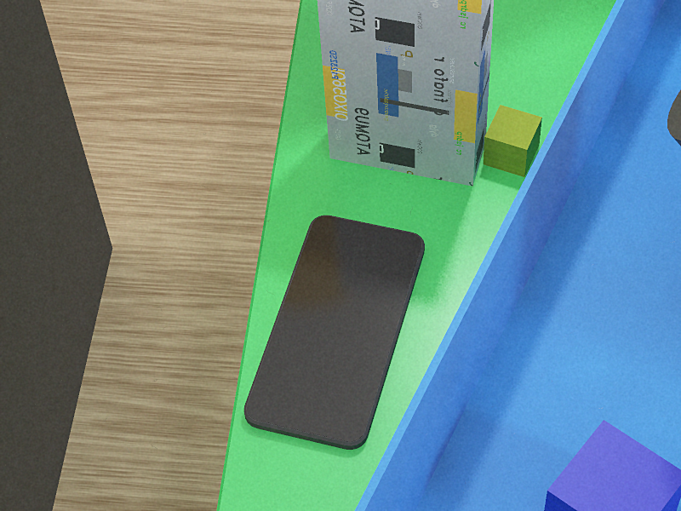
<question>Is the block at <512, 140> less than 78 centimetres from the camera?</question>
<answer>No.</answer>
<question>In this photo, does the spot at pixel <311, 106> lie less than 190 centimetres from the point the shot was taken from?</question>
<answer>Yes.</answer>
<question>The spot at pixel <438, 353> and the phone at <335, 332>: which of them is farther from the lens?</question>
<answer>The phone at <335, 332>.</answer>
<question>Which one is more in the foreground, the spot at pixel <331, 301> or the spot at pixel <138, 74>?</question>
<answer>The spot at pixel <331, 301>.</answer>
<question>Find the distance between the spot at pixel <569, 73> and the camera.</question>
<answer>105.1 centimetres.</answer>
